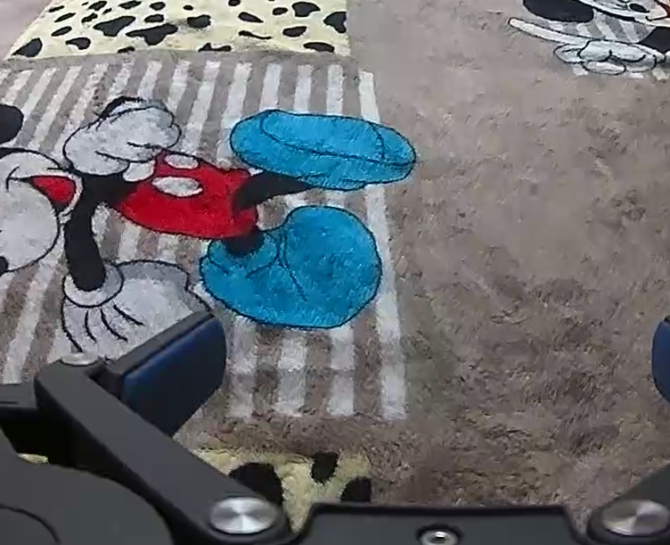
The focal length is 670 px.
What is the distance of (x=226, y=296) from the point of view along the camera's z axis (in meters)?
0.33

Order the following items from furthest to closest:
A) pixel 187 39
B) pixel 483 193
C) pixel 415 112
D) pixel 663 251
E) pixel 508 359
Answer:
pixel 187 39 > pixel 415 112 > pixel 483 193 > pixel 663 251 > pixel 508 359

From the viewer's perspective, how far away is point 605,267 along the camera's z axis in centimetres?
33.7

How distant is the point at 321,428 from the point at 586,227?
0.19 meters

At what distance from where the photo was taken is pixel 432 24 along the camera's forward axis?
52.7 centimetres

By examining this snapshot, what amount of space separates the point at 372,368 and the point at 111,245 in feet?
0.52

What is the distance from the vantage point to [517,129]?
1.389 ft

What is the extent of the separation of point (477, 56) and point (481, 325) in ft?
0.86

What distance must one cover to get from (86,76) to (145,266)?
21.7cm

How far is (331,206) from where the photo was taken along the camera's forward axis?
14.77 inches

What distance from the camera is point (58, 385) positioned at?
92 mm

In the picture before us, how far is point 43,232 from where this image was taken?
36.0 centimetres

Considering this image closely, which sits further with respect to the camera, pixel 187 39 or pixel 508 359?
pixel 187 39

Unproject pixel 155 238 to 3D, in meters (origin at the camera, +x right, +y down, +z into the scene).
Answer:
(-0.100, -0.016, 0.358)

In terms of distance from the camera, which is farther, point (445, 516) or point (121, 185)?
point (121, 185)

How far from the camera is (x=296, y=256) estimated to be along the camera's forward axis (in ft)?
1.15

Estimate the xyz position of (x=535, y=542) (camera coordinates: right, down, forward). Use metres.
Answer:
(0.019, 0.027, 0.060)

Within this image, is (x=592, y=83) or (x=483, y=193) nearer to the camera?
(x=483, y=193)

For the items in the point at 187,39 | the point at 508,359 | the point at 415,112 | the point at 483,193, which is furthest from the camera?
the point at 187,39

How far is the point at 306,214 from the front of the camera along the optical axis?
0.37 meters

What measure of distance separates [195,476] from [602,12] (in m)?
0.60

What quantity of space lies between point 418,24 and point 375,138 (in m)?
0.17

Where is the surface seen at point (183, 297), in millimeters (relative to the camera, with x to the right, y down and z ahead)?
(-76, 14, 329)
